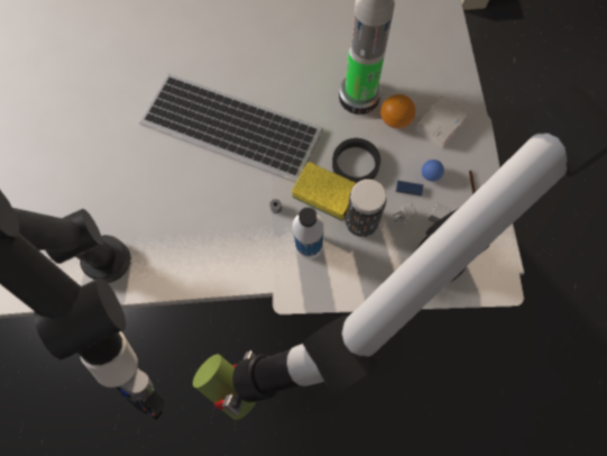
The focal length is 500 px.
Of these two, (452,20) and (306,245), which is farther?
(452,20)

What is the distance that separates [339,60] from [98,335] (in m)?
0.782

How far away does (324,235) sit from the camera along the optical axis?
94.7cm

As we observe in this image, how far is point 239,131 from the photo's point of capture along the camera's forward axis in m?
1.005

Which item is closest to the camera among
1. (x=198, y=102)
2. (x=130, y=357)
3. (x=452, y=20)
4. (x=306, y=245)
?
(x=130, y=357)

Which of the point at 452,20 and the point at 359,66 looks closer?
the point at 359,66

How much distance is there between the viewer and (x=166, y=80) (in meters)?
1.053

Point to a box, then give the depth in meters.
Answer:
(442, 121), 0.986 meters

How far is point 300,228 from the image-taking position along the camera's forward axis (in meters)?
0.812

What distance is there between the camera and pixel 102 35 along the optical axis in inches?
43.87

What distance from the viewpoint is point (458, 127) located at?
996 mm

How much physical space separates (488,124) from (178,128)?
62.9 centimetres

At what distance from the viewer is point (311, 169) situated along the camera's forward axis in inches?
37.76

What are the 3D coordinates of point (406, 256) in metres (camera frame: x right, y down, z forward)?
(0.192, 0.053, 0.930)

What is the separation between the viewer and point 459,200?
3.161ft

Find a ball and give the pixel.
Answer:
(432, 170)

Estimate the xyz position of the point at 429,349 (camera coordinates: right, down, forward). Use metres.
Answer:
(0.406, 0.393, 1.620)

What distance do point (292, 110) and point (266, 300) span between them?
2.679 ft

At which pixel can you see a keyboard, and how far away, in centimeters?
(232, 127), 100.9 centimeters

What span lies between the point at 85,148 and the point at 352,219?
1.887 feet
